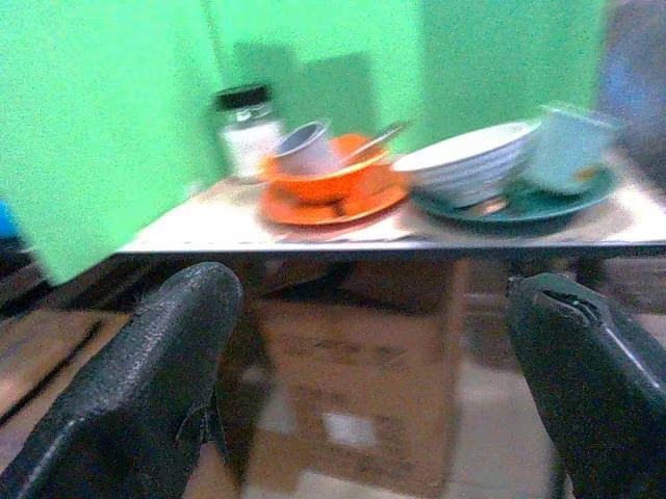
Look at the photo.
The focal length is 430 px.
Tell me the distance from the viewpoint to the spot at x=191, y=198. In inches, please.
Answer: ~27.8 inches
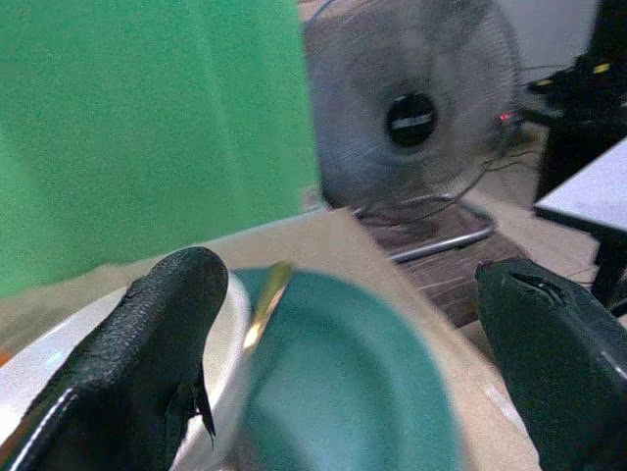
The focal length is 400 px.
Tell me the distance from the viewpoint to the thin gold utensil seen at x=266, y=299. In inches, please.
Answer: ~10.3 inches
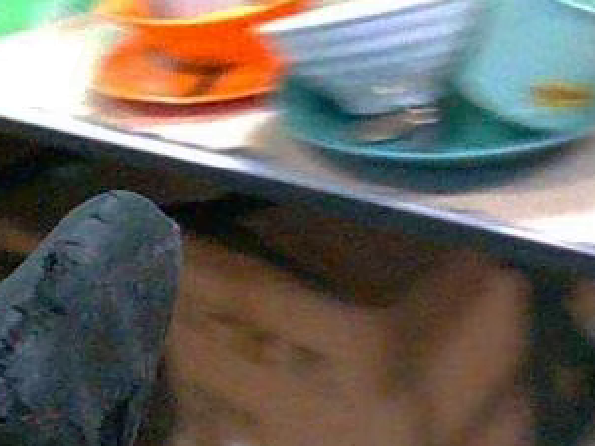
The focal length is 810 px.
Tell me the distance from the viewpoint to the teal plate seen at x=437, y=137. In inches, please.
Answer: ~17.6 inches
